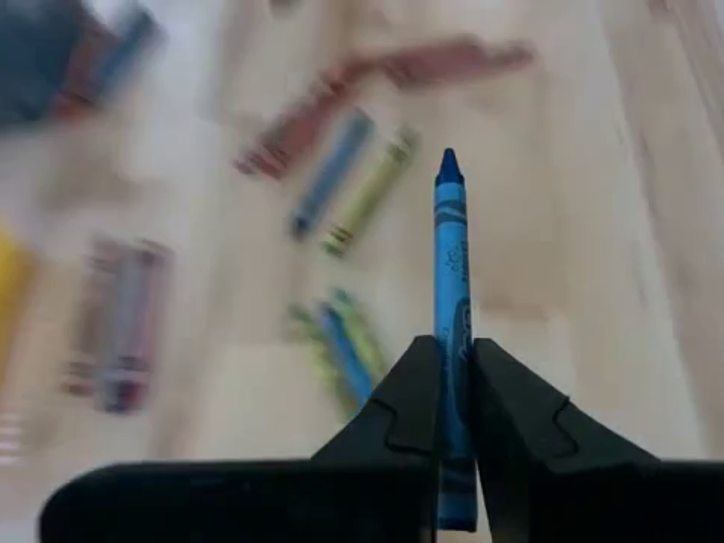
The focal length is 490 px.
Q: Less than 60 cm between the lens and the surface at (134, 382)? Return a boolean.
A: True
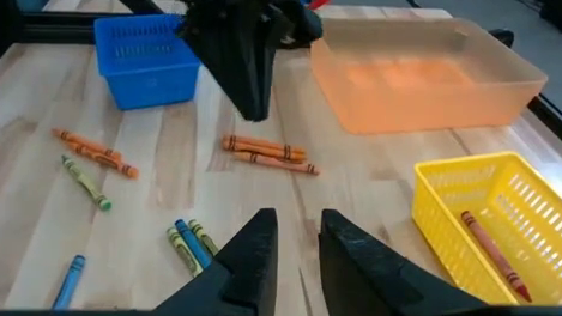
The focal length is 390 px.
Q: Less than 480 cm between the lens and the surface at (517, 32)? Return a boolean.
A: True
